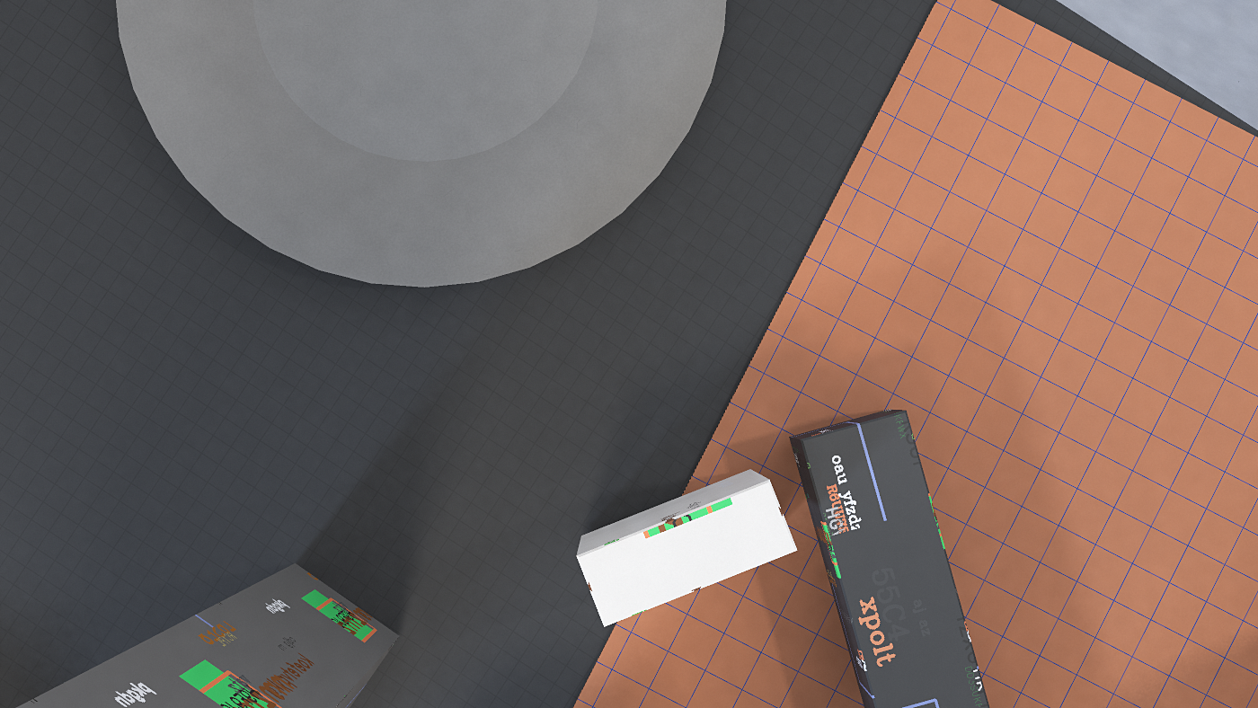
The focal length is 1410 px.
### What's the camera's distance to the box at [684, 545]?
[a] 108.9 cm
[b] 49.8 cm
b

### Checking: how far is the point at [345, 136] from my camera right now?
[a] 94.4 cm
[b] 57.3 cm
b

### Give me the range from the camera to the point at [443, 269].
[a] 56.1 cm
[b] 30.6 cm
a

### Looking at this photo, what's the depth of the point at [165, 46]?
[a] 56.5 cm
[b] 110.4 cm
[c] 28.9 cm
a

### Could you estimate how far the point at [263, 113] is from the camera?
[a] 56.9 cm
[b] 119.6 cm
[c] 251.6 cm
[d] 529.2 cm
a

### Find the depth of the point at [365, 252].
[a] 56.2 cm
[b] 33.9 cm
a

